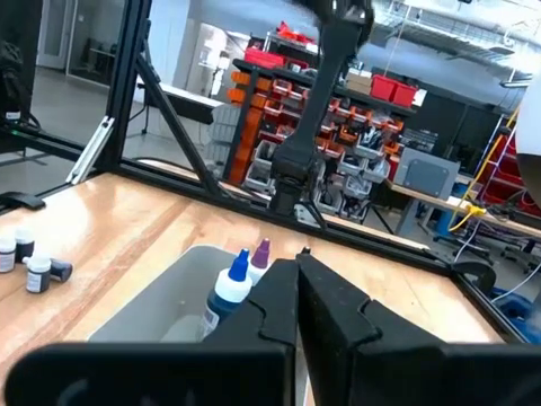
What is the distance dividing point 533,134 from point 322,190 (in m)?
2.090

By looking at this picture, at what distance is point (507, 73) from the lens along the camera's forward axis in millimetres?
4045

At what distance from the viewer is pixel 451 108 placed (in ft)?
12.548

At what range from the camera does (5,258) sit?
0.347m

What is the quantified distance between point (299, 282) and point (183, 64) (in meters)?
4.706

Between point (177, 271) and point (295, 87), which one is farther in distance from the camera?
point (295, 87)

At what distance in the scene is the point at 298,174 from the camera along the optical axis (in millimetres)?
700

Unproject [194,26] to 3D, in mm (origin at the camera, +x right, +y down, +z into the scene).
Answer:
(-900, -2080, 4271)

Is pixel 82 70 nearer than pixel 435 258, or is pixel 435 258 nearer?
pixel 435 258

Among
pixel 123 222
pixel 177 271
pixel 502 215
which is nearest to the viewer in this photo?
pixel 177 271

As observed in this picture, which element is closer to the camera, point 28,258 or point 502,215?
point 28,258

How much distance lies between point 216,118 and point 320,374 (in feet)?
9.501

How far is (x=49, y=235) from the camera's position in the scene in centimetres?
44.2

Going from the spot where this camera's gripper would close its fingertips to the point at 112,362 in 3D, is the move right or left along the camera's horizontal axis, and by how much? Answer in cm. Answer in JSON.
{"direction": "left", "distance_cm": 2.3}

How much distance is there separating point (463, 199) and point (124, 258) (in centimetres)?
235.8

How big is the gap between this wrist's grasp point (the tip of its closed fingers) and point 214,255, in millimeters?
265

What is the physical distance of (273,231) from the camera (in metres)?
0.690

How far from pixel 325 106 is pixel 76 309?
534 millimetres

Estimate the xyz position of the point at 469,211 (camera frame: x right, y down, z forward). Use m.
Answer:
(1.197, 0.051, 2.223)

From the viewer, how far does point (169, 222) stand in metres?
0.587

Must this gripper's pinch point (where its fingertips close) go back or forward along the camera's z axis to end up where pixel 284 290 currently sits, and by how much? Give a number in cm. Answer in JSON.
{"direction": "back", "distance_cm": 3.0}

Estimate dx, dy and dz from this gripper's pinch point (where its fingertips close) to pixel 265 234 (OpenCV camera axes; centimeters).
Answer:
(-1.7, 3.7, 55.7)

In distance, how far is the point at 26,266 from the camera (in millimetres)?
372

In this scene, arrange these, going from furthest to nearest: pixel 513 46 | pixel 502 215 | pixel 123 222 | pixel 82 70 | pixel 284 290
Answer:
pixel 82 70 > pixel 513 46 > pixel 502 215 > pixel 123 222 > pixel 284 290

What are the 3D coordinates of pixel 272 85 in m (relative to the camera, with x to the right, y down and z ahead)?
(0.009, -0.798, 2.478)

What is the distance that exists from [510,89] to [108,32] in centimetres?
477.7

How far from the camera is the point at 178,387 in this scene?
3.6 centimetres
